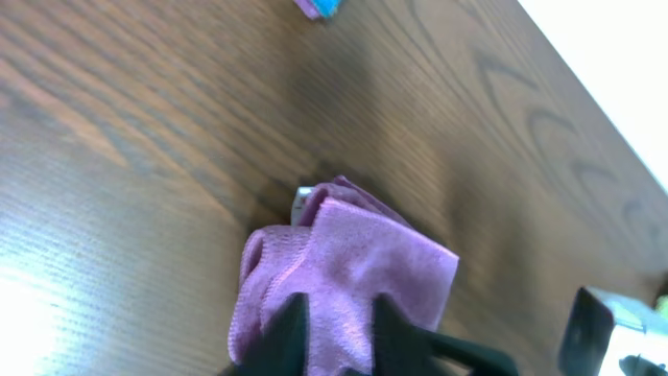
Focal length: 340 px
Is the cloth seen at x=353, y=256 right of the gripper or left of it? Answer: right
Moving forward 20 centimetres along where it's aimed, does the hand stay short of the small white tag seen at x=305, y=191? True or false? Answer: false
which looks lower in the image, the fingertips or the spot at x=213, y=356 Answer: the spot at x=213, y=356
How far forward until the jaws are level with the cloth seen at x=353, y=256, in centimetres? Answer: 11.1 centimetres
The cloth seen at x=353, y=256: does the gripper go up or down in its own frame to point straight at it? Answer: down
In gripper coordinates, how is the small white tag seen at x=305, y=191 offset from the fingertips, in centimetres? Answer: left by 2.2 centimetres, down by 3.6 centimetres and forward by 14.5 centimetres
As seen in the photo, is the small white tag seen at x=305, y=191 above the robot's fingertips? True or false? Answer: true
